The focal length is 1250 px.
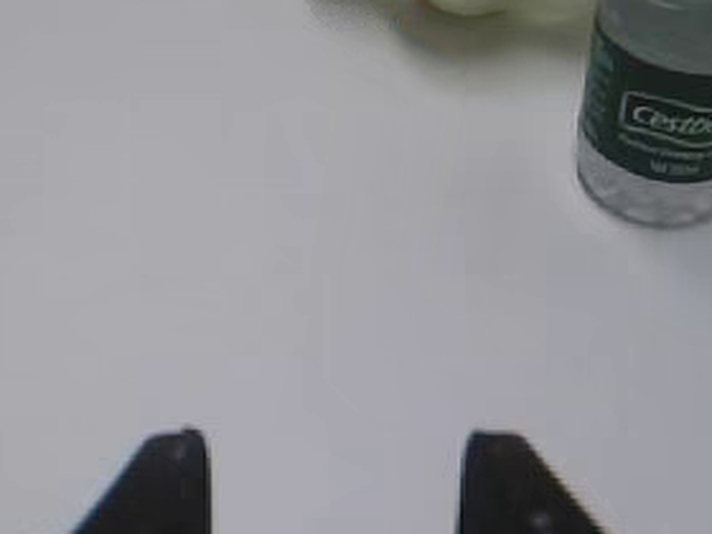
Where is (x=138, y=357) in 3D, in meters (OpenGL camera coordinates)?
(-0.073, -0.030, -0.421)

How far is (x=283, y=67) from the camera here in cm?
51.5

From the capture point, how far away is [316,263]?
0.448 meters

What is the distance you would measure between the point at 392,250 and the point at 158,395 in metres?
0.100

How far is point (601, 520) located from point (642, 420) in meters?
0.039

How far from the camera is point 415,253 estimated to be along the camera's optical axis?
1.478ft

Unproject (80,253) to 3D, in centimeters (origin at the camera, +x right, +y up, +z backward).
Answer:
(-10.0, 0.5, -44.9)

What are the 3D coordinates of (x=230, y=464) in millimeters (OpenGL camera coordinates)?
(-40, -62, -395)

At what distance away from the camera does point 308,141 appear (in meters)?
0.487

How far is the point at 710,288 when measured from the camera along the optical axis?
1.448 feet

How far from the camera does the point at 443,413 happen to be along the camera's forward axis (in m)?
0.408

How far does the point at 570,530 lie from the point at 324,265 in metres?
0.350

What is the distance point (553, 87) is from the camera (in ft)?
1.664

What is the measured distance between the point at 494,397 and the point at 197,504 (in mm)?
313

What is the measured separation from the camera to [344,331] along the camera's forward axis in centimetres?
42.8

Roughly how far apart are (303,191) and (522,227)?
3.24 inches

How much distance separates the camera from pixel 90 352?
0.422 metres

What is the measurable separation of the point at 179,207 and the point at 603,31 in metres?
0.166
